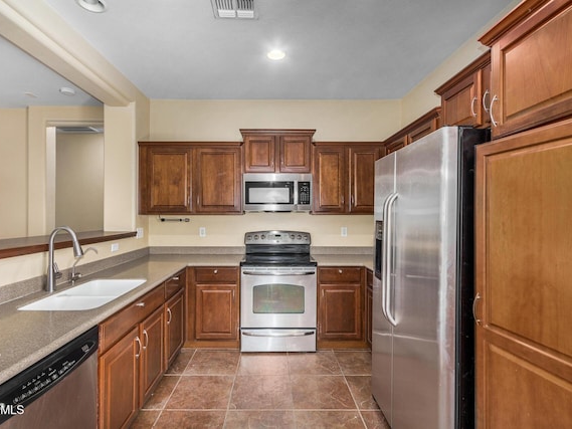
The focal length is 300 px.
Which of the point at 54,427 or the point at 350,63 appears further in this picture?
the point at 350,63

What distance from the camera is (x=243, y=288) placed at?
304 centimetres

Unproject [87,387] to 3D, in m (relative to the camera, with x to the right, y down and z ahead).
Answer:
(-0.96, 0.84, 1.41)

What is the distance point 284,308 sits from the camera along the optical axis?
121 inches

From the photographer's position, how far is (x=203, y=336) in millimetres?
3035

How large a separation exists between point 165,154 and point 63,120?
1.51 m

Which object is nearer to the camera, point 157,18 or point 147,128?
point 157,18

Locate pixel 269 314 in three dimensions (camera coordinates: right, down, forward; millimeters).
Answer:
(-167, 1025, 3058)

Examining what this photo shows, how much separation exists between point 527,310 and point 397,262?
0.74m

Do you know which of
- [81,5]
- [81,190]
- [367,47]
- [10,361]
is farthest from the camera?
[81,190]

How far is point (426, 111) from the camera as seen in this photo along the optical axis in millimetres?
3102

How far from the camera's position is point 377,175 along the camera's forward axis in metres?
2.20

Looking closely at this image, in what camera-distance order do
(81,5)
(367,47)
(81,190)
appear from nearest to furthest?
1. (81,5)
2. (367,47)
3. (81,190)

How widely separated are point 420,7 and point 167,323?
2977 millimetres

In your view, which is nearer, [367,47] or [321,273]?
[367,47]

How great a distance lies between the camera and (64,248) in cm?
213

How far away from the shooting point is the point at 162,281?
2.34 m

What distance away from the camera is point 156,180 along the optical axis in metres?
3.24

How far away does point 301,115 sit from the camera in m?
3.68

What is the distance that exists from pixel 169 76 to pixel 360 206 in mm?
2413

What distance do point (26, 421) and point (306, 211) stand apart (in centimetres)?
273

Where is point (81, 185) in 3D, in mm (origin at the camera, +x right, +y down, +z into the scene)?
(-3586, -512, 5136)

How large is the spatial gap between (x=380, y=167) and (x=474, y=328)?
3.79 feet
